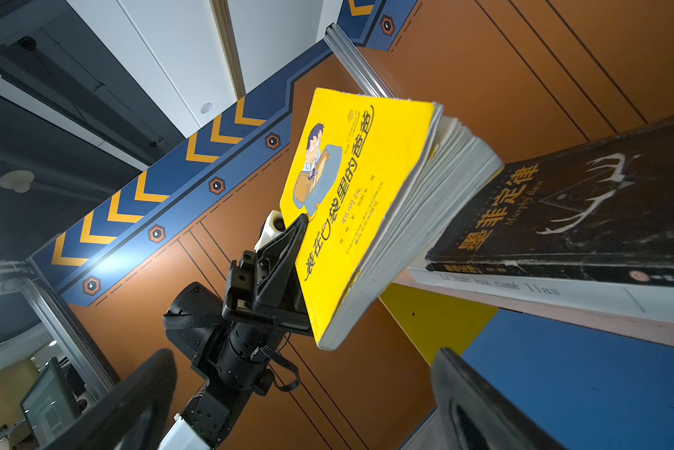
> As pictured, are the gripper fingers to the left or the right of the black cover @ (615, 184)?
Left
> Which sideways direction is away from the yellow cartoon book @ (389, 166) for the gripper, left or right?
Left
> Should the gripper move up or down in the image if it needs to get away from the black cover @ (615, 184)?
Down
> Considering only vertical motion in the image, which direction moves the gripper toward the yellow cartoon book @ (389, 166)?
Up
